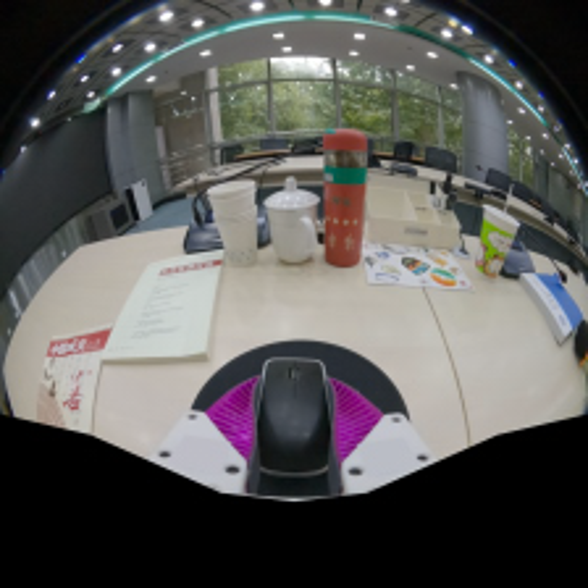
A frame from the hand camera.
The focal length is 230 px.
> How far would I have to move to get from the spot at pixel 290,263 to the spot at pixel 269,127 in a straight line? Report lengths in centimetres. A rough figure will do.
Around 493 centimetres
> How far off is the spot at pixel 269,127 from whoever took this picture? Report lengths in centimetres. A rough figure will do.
Around 389 centimetres
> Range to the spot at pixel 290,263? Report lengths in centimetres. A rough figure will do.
Around 40 centimetres
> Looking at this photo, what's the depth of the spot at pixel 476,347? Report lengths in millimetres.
Around 226 millimetres
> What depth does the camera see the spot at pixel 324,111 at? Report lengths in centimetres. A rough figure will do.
Around 360 centimetres
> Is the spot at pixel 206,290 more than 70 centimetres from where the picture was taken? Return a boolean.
False
